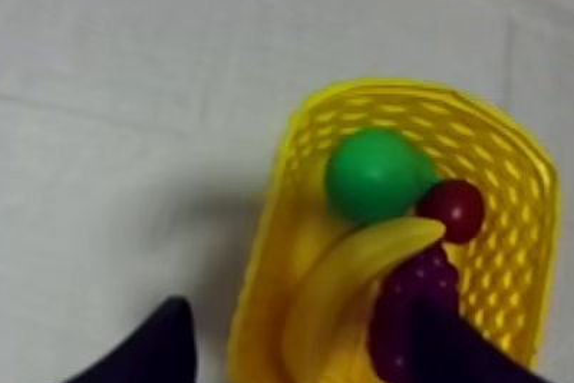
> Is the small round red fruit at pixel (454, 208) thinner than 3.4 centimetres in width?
No.
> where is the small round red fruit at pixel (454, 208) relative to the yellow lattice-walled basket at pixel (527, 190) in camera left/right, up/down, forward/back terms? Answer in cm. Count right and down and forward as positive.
(-4.5, +1.2, +2.1)
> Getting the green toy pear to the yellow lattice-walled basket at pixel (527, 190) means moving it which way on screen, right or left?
right
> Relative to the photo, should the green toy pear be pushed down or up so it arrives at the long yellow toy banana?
down
